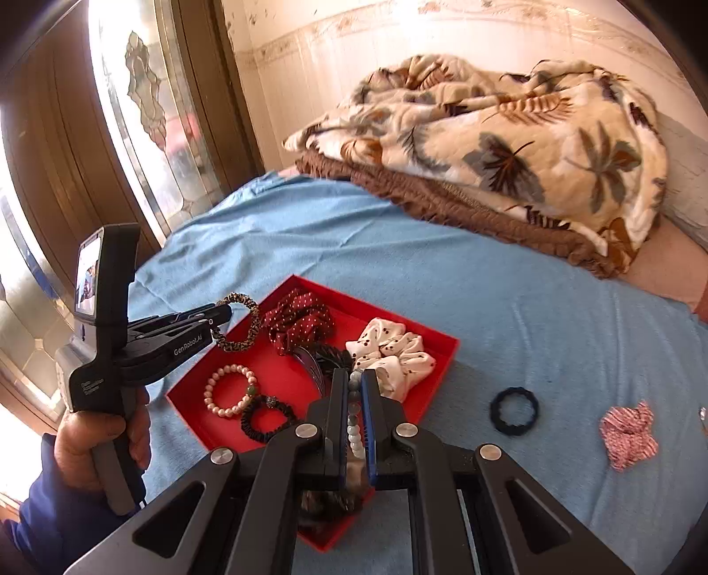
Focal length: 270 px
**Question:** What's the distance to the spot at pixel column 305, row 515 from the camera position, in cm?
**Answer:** I'd estimate 15.5 cm.

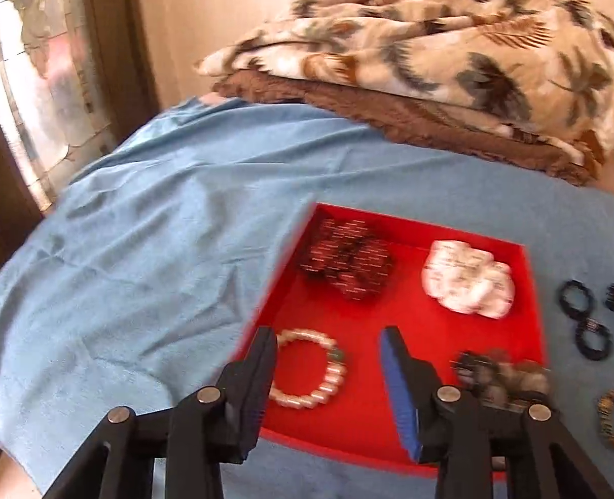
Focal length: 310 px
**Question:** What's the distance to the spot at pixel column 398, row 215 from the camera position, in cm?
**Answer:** I'd estimate 37.0 cm.

